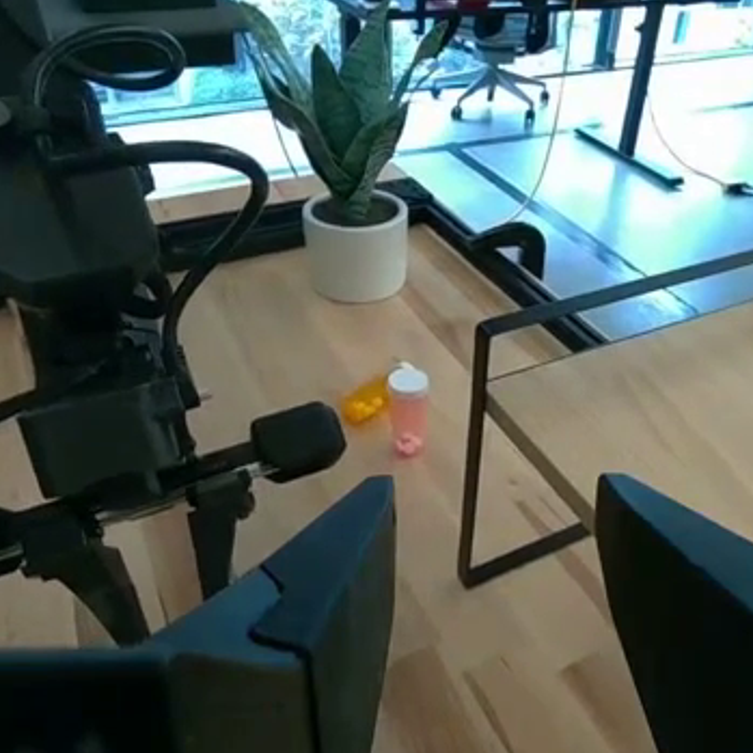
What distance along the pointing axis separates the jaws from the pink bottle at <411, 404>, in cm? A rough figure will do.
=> Roughly 34 cm.
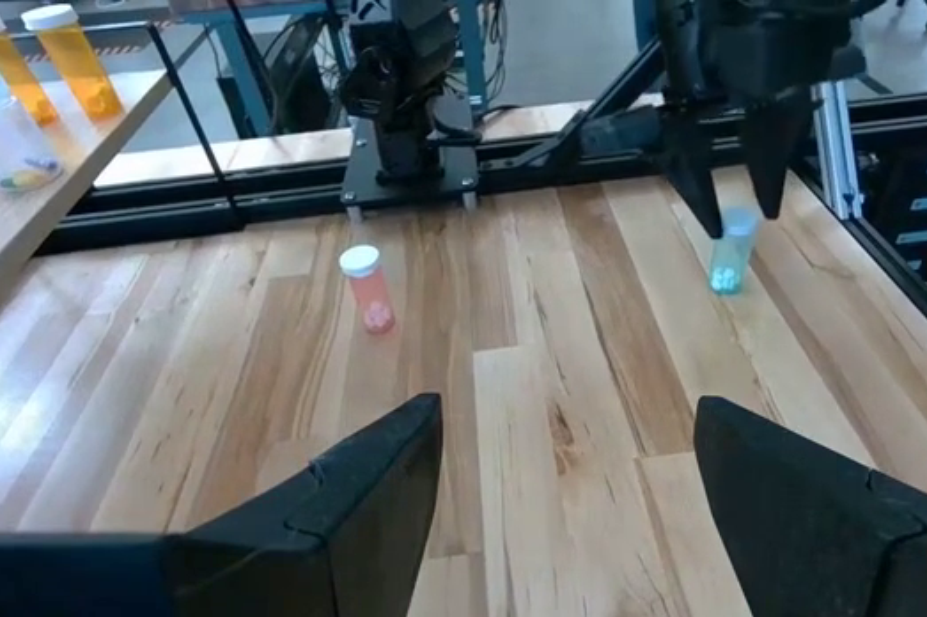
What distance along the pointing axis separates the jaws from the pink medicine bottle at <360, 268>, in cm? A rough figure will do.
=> Roughly 27 cm.
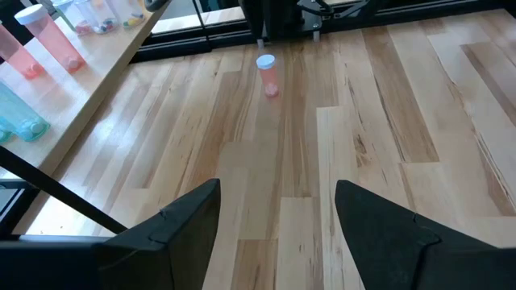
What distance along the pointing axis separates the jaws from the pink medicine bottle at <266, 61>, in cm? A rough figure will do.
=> Roughly 29 cm.
